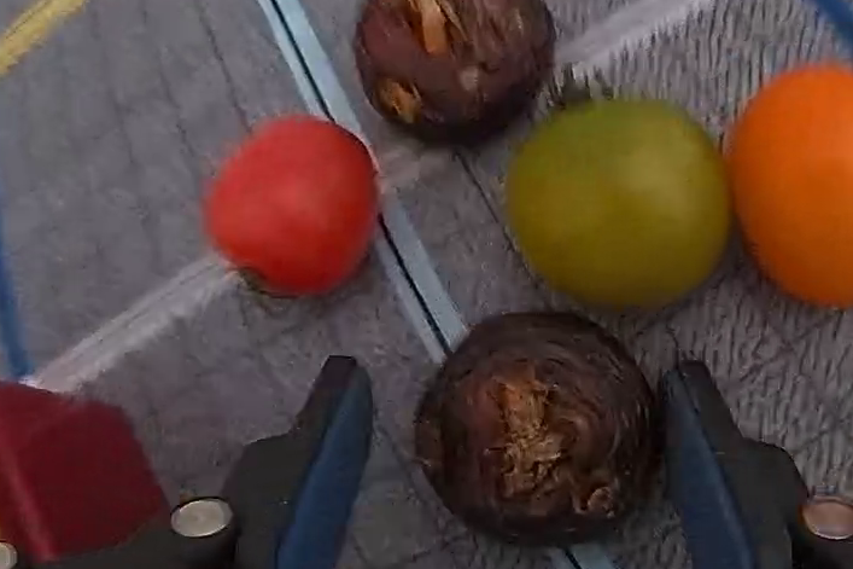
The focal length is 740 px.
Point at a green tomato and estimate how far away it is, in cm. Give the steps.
Pixel: (618, 190)
Endpoints: (507, 207), (729, 199)
Size in the image = √((729 - 507)² + (207 - 199)²) = 222 px
True size ≈ 3.5 cm
Depth = focal length · true size / size in the image = 740 · 3.5 / 222 = 11.7 cm
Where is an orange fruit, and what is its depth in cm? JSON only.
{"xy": [825, 157], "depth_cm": 10.5}
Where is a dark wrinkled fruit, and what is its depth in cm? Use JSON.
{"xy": [538, 435], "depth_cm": 10.6}
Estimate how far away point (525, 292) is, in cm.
13.8
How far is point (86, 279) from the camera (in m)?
0.158
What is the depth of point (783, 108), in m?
0.111
